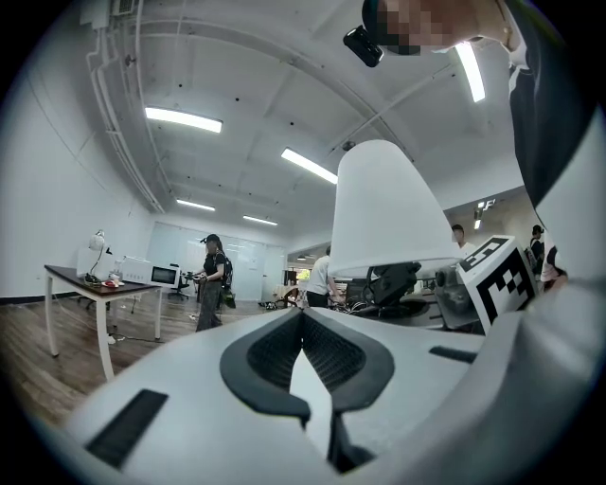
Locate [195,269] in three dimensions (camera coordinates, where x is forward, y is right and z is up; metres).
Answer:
(4.089, -3.592, -0.979)

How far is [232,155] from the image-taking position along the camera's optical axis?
9.263ft

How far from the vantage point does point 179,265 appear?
150.25 inches

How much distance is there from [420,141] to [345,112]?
1.527m

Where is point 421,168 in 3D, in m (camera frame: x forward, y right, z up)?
(2.139, 2.323, 1.413)

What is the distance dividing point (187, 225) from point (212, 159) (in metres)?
2.633

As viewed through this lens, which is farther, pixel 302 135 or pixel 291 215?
pixel 291 215

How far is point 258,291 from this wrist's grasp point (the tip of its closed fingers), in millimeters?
5630

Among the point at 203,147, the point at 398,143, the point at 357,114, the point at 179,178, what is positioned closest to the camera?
the point at 357,114

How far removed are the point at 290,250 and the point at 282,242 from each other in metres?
0.460

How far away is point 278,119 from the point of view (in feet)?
6.574

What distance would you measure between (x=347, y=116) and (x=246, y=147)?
207.0 cm

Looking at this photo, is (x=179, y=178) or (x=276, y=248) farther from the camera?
(x=276, y=248)

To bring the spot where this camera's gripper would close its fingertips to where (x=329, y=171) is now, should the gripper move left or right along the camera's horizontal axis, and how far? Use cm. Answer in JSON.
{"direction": "right", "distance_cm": 42.0}

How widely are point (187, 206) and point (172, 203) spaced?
0.567 metres

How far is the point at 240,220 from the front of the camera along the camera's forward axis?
5.209m

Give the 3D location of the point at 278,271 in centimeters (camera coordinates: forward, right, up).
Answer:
(566.0, -97.1, -125.9)

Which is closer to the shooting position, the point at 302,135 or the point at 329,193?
the point at 302,135

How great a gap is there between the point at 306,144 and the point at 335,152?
0.615 metres

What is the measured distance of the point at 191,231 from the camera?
165.29 inches

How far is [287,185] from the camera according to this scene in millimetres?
3888

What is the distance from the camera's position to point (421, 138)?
71.29 inches

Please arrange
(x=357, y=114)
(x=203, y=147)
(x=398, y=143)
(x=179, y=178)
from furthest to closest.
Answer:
(x=179, y=178), (x=203, y=147), (x=398, y=143), (x=357, y=114)

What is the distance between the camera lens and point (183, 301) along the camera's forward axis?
314.1 cm

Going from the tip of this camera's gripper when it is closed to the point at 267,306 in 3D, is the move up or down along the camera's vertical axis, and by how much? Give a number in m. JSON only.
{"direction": "down", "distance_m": 1.903}

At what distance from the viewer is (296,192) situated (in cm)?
421.2

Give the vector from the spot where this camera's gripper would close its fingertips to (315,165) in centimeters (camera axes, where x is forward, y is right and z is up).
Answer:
(196.1, 19.3, 122.4)
